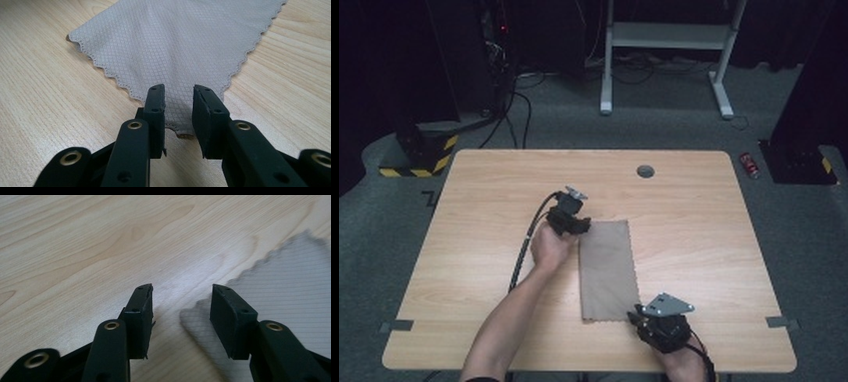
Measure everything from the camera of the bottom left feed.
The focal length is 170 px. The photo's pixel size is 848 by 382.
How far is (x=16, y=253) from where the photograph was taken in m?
0.144

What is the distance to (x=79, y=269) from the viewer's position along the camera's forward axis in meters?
0.134

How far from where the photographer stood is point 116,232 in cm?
14.7

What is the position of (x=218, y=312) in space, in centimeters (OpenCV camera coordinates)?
(2.7, 1.2, 8.6)

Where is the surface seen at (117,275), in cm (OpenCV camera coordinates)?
(-3.7, -1.0, 13.1)

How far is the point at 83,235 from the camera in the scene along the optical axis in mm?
148

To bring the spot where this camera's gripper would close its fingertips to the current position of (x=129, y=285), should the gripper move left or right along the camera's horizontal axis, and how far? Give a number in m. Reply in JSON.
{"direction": "left", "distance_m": 0.037}

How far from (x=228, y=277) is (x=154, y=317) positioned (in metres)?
0.061

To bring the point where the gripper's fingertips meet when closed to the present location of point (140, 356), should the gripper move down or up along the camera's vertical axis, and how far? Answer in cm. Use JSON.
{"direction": "down", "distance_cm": 2.4}

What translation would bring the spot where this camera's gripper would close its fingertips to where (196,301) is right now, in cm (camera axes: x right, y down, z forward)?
(1.2, 0.3, 0.6)

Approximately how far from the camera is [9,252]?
0.476 ft

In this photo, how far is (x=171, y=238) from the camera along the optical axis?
0.141m

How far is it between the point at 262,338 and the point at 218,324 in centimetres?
2.6

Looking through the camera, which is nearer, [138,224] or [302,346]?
[302,346]

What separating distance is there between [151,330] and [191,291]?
0.039m

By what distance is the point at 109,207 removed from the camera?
0.160 meters

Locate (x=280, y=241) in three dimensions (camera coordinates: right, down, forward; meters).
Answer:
(0.092, -0.038, 0.134)

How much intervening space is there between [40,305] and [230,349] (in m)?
0.131

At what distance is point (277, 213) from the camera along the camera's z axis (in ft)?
0.477

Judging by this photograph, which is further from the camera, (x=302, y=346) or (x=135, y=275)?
(x=135, y=275)

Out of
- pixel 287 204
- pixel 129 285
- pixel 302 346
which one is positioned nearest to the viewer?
pixel 302 346

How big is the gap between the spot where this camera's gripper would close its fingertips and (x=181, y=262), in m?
0.033

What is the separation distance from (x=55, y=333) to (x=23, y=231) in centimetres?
10.7

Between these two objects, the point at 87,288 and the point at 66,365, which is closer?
the point at 66,365

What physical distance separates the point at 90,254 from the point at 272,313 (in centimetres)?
14.3

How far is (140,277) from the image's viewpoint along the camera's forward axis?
5.06 inches

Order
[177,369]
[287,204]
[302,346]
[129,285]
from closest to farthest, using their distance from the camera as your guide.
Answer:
[302,346], [177,369], [129,285], [287,204]
